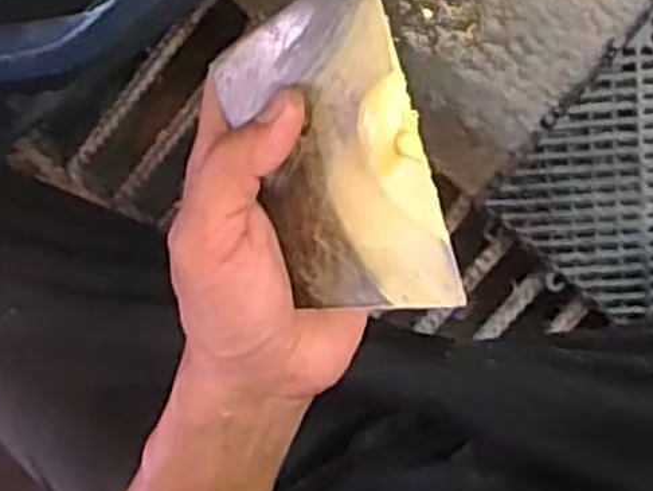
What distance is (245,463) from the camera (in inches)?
16.36

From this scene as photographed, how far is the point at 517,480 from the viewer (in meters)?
0.531

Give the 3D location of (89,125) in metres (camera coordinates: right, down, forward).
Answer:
(-0.221, -0.111, 0.874)

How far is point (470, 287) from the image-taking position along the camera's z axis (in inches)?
34.81

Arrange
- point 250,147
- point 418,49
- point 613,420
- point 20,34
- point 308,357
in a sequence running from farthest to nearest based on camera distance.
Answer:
point 418,49, point 20,34, point 613,420, point 308,357, point 250,147

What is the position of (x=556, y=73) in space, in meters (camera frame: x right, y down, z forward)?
(0.202, -0.151, 0.841)

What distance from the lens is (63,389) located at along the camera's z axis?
0.632m

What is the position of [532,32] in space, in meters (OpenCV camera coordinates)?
(0.180, -0.186, 0.835)

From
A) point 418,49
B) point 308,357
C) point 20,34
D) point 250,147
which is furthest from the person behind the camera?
point 418,49

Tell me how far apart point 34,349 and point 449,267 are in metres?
0.383

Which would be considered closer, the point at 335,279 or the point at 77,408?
the point at 335,279

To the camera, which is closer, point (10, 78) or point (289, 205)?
point (289, 205)

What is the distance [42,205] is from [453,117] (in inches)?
15.96

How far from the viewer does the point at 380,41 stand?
0.322m

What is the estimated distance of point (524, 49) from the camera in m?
0.837

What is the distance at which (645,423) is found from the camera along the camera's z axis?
1.634 ft

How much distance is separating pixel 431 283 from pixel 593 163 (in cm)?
56.1

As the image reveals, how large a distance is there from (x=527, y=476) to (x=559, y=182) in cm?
37.9

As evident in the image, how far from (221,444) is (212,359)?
53mm

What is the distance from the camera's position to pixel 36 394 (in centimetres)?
62.8

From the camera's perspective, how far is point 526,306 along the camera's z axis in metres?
0.893

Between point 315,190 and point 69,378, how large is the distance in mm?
338

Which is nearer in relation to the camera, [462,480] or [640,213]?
[462,480]
